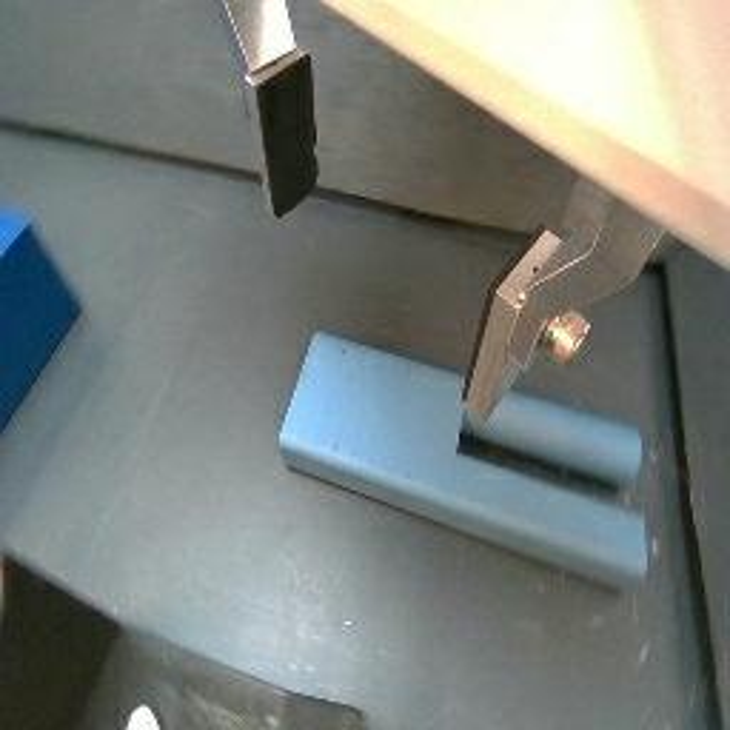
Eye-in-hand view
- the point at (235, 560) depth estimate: 19 cm
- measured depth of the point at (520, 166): 25 cm
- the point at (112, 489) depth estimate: 21 cm
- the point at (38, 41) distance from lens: 31 cm
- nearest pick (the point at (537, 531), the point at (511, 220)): The point at (537, 531)
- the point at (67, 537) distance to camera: 20 cm
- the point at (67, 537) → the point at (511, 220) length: 26 cm
